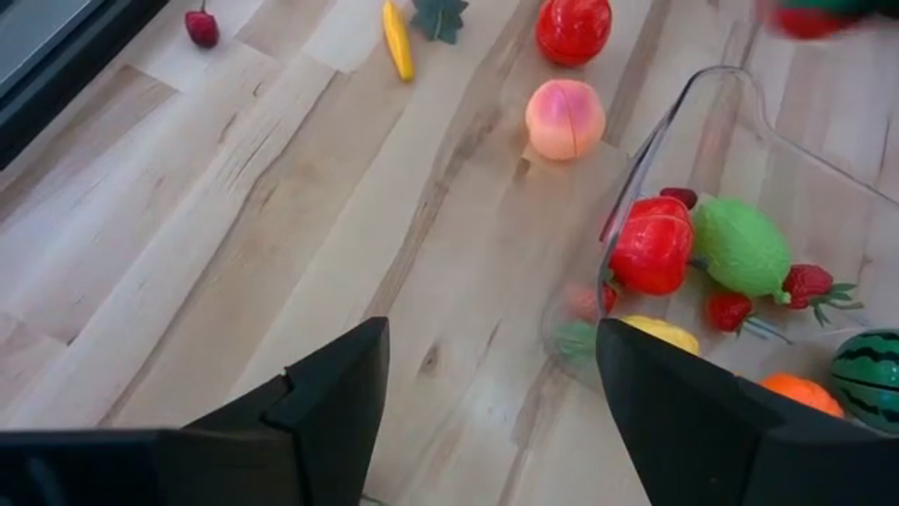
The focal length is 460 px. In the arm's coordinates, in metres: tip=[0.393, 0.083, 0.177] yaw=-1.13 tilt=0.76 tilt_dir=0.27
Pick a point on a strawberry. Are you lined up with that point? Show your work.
Strawberry: at (728, 307)
Where the gripper would land, going straight down: (427, 402)
Error right in the picture ≈ 0.188 m
Error up in the picture ≈ 0.057 m
Picture right, in the arm's axes = (cos(yaw), sin(yaw)) = (cos(-1.13), sin(-1.13)) = (0.427, -0.904)
Picture up, in the arm's axes = (-sin(yaw), cos(yaw)) = (0.904, 0.427)
Move = error right · picture right + error up · picture up = 0.188 · (0.427, -0.904) + 0.057 · (0.904, 0.427) = (0.132, -0.146) m
New position = tip + move = (0.393, 0.083) + (0.132, -0.146) = (0.525, -0.063) m
Length of the move = √(0.132² + (-0.146)²) = 0.197 m
Lined up (within 0.02 m)? 0.197 ≥ 0.02, so no
